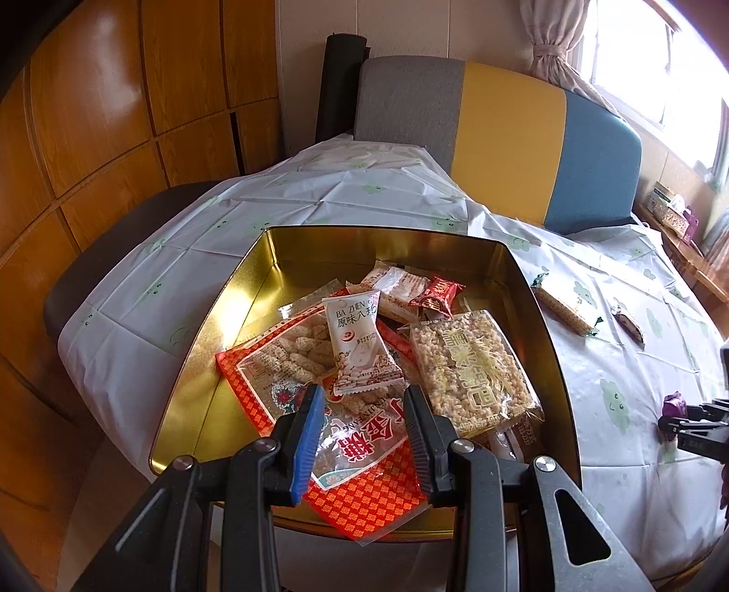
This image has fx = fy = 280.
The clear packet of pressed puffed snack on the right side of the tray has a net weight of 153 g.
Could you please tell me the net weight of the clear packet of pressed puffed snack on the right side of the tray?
153 g
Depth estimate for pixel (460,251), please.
29.6 centimetres
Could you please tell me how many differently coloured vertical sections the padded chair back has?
The chair back has three differently coloured sections.
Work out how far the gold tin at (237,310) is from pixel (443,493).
24.5 centimetres
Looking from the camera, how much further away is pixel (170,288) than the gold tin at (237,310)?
5.9 centimetres
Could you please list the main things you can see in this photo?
There is a metallic tray of packaged snacks, a table with a pale covering, a padded chair back, wood panelling, a curtained window and robot grippers.
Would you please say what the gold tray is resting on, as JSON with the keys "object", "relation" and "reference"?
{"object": "gold tray", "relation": "on", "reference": "table with a white patterned cover"}
